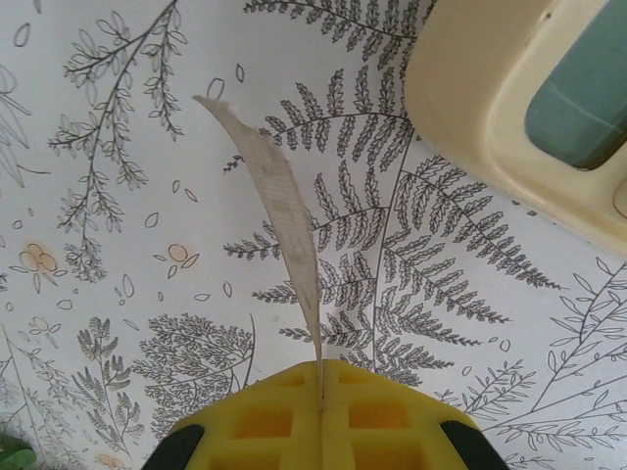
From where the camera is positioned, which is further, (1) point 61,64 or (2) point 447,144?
(1) point 61,64

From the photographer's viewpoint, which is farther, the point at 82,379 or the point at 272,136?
the point at 82,379

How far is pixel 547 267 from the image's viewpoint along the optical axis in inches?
4.20

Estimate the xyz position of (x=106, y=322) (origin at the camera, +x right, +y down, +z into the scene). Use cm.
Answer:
(-9.0, 3.8, 16.3)

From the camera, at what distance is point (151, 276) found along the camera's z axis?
14.4 cm

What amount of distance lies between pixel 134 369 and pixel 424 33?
0.584 ft

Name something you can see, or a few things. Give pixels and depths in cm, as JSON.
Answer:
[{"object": "ribbon", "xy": [279, 196], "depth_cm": 11.5}, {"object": "cream container", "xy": [490, 98], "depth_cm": 6.6}]

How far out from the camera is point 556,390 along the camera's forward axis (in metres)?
0.13

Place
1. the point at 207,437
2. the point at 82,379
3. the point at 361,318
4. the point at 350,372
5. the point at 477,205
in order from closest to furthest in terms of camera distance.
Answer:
the point at 207,437 < the point at 350,372 < the point at 477,205 < the point at 361,318 < the point at 82,379

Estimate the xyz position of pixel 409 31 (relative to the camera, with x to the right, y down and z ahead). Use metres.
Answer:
(0.021, -0.046, 0.087)

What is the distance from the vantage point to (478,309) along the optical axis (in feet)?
0.39

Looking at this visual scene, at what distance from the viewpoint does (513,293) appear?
11.3 cm

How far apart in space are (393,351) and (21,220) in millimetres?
148

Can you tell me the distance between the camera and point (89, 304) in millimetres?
160

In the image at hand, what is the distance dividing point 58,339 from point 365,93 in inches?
7.01

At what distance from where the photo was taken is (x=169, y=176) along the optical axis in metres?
0.12

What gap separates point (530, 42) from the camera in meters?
0.06

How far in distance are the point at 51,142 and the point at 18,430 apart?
0.21 metres
